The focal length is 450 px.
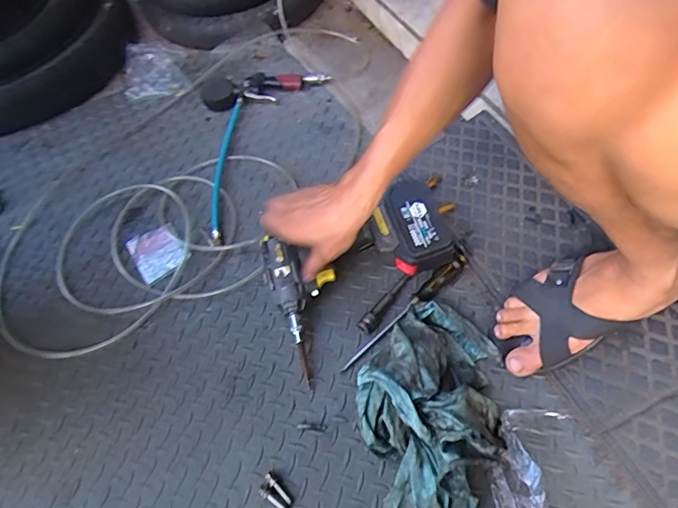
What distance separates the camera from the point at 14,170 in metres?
0.893

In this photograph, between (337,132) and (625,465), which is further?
(337,132)

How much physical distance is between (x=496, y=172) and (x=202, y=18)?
75.3 centimetres

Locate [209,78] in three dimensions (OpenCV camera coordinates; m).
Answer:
(-0.292, -0.398, 1.009)

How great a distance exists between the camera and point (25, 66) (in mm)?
934

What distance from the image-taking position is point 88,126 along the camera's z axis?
0.965m

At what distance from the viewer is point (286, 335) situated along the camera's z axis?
649 mm

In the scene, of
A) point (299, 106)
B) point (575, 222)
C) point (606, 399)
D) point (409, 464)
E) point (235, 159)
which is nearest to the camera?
point (409, 464)

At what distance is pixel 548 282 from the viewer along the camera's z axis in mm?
574

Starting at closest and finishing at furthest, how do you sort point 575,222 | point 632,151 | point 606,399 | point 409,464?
point 632,151, point 409,464, point 606,399, point 575,222

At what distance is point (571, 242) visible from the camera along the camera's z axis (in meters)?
0.630

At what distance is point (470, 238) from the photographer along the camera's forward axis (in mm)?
693

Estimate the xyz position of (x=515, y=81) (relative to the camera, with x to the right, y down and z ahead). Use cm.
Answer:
(8.5, -8.3, 21.5)

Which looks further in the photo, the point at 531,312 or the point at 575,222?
the point at 575,222

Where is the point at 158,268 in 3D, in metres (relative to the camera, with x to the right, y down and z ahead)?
(-0.295, 0.023, 0.730)

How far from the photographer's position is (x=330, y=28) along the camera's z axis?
106.5 cm

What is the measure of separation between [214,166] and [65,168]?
0.305 meters

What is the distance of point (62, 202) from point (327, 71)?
59.4cm

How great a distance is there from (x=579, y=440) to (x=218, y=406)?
0.455m

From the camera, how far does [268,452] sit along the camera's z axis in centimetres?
55.9

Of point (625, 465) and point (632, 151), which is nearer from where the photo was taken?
point (632, 151)

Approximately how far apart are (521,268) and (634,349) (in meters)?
0.168

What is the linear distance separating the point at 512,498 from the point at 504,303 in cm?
23.7
